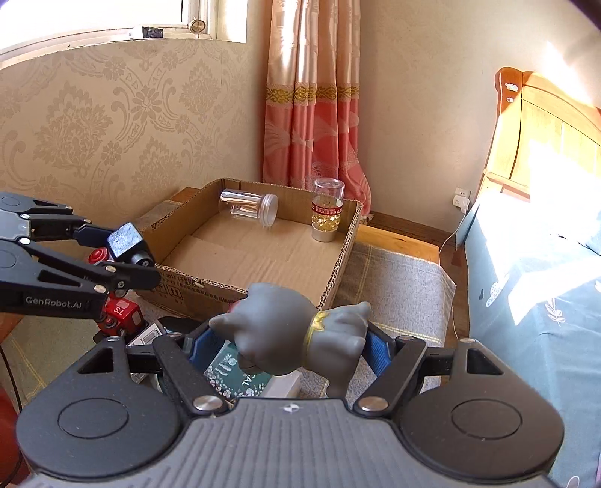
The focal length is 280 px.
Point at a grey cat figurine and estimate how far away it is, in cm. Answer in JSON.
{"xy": [278, 331], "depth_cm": 11.4}
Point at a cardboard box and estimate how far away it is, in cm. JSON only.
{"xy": [209, 255], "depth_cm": 39.2}
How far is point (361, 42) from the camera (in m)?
1.00
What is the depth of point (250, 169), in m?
0.93
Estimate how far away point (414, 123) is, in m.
1.16
